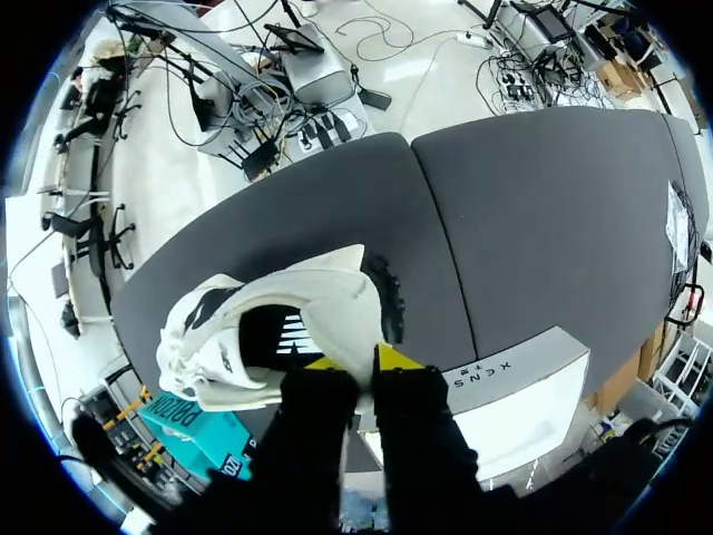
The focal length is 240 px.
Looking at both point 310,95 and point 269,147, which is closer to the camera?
point 310,95

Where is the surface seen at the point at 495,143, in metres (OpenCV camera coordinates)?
(0.205, -0.182, 0.283)

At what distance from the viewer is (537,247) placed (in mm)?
295

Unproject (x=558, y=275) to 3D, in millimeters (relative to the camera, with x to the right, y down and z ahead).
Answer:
(335, 23, 294)

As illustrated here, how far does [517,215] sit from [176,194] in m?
1.85

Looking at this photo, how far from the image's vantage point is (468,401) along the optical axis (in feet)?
0.85

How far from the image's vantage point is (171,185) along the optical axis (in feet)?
4.04

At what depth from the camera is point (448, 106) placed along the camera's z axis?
0.94m

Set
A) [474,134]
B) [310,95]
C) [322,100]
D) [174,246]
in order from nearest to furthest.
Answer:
1. [474,134]
2. [174,246]
3. [310,95]
4. [322,100]

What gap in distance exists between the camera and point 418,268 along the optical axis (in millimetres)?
329

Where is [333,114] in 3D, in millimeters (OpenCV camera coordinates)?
(-121, -649, 879)

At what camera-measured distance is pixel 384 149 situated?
31.1cm

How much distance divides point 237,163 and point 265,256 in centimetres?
95.2

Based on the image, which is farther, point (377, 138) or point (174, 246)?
point (174, 246)

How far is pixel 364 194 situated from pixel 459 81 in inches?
45.93

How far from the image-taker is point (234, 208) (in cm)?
35.6

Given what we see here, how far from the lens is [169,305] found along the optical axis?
0.42 metres

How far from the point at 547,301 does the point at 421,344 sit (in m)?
0.23

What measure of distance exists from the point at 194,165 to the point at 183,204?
0.908ft

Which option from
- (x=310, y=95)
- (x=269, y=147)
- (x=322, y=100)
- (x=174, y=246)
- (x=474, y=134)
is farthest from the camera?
(x=269, y=147)

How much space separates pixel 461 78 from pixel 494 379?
4.485 ft

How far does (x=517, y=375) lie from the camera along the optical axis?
25.8 centimetres
